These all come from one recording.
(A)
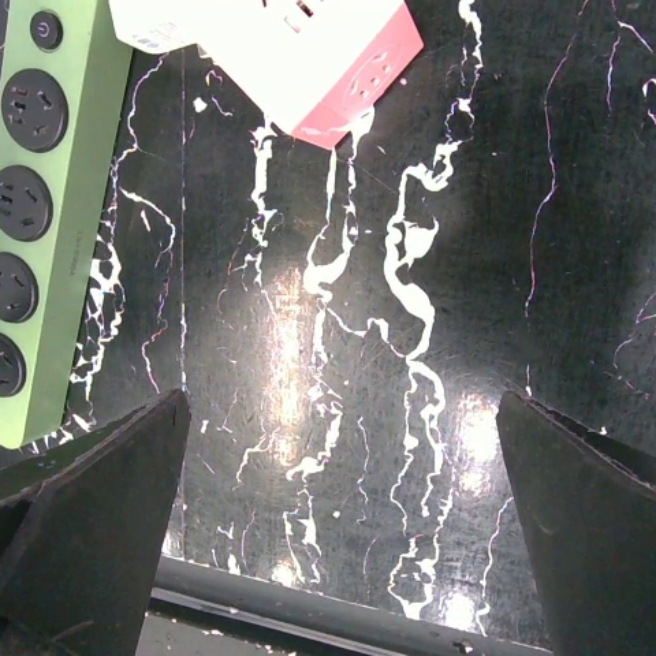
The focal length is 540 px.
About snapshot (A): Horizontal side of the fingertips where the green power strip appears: left
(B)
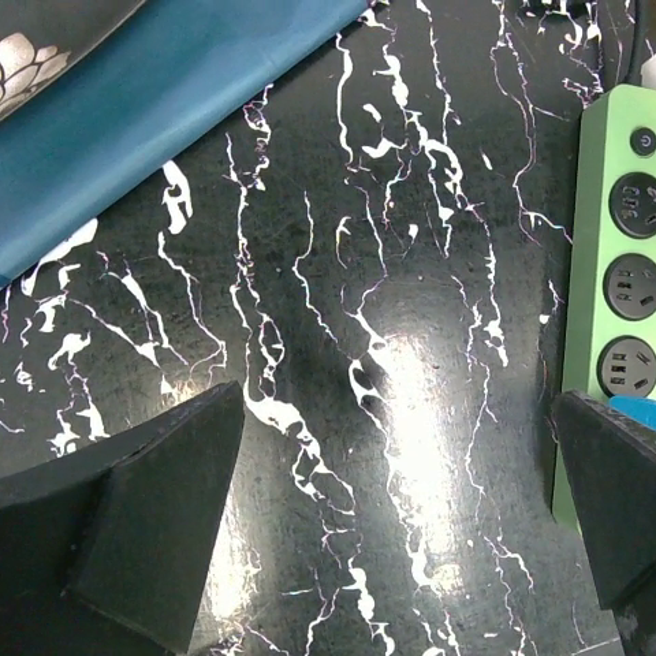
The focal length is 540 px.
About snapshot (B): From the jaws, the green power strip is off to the right as seen in the photo.
